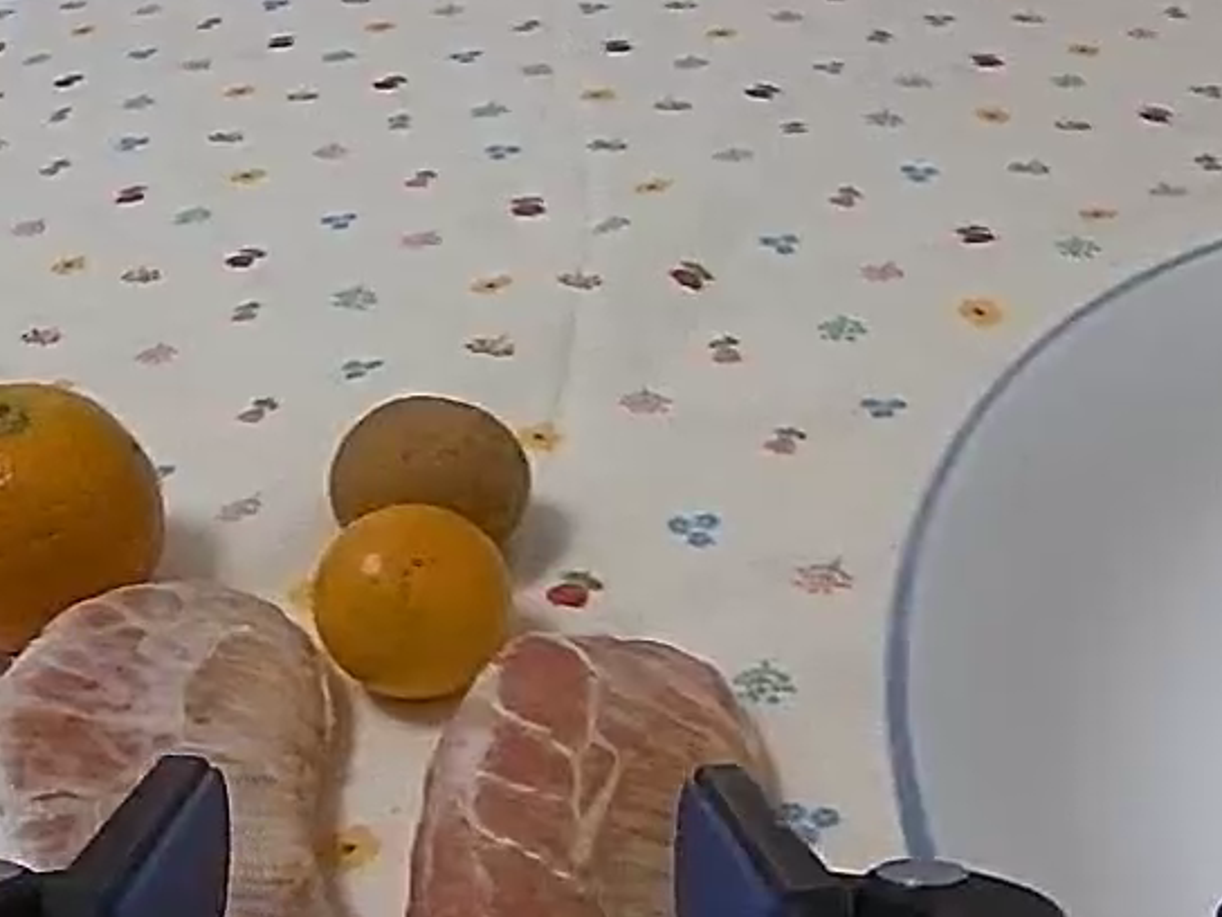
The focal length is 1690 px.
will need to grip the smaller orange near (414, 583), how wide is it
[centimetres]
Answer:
2.5 centimeters
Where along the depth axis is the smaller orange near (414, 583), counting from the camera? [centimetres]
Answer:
20.9 centimeters
